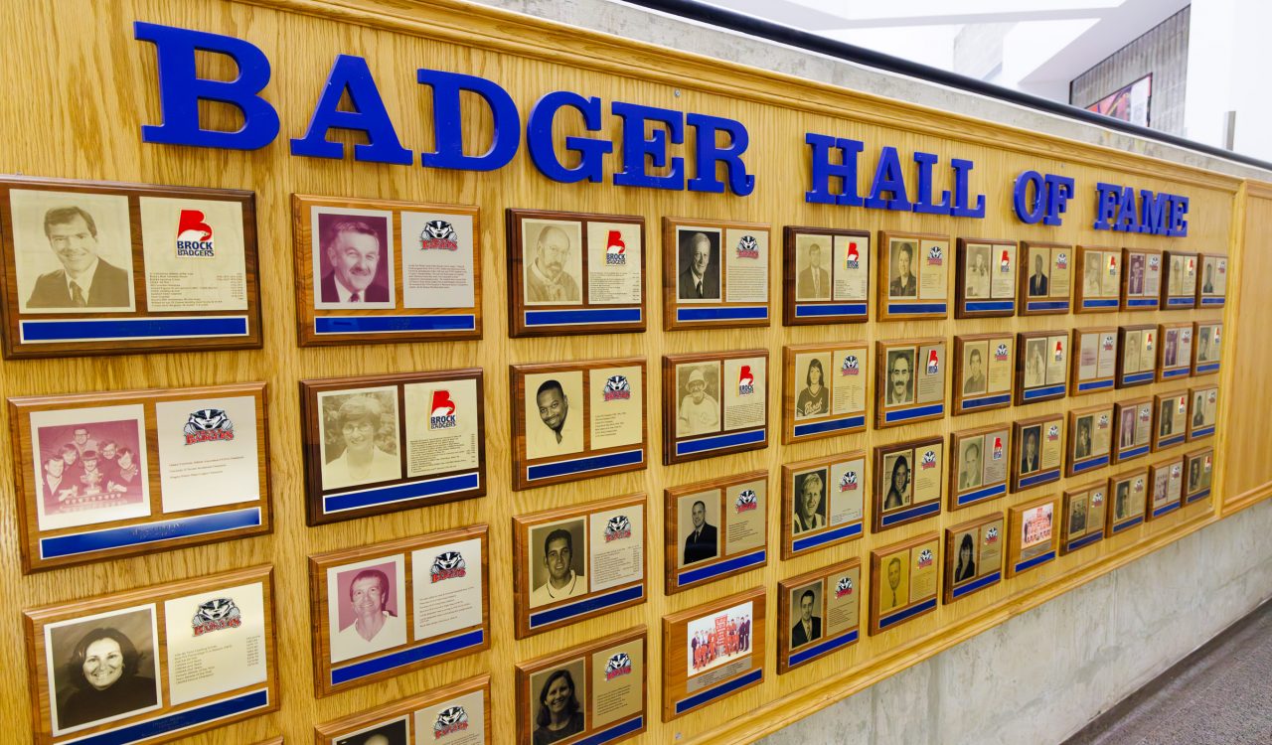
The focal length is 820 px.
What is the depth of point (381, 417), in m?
1.380
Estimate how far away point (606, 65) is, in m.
1.563
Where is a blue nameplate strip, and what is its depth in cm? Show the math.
Pixel: (131, 328)
Edges: (22, 331), (245, 326)
Span in pixels = √((245 - 22)² + (331 - 326)²) = 223 px
Actual span ≈ 32.1 cm
Depth = focal length × actual span / span in pixels = 820 × 32.1 / 223 = 118.0 cm
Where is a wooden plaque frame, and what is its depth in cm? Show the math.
Pixel: (151, 444)
Edges: (17, 500), (268, 459)
Span in pixels = √((268 - 17)² + (500 - 459)²) = 254 px
Actual span ≈ 37.3 cm
Depth = focal length × actual span / span in pixels = 820 × 37.3 / 254 = 120.4 cm
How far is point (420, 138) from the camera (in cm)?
139.3
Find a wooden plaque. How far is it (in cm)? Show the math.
Pixel: (139, 472)
Edges: (17, 487), (268, 451)
Span in pixels = √((268 - 17)² + (487 - 451)²) = 254 px
Actual span ≈ 37.2 cm
Depth = focal length × actual span / span in pixels = 820 × 37.2 / 254 = 120.1 cm
